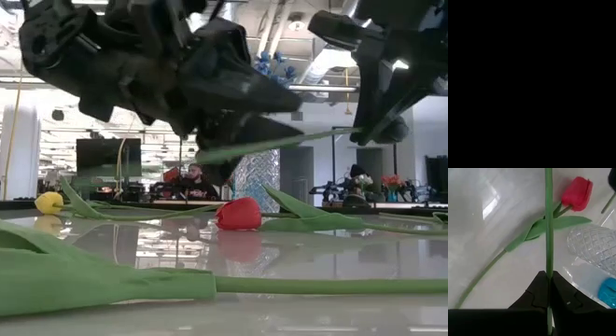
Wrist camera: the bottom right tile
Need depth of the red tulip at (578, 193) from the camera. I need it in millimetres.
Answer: That's 178 millimetres.
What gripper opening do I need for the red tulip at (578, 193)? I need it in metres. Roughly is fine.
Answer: Close to 0.03 metres.
